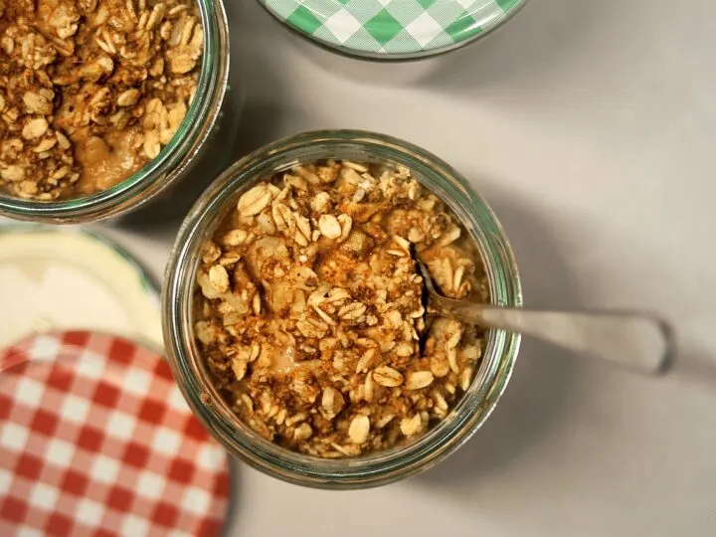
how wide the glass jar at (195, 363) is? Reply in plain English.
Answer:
It measures about 10.2 centimeters.
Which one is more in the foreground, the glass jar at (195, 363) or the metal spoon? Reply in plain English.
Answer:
The metal spoon is nearer the lens.
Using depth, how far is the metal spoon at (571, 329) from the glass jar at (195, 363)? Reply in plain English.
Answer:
approx 11.9 centimeters
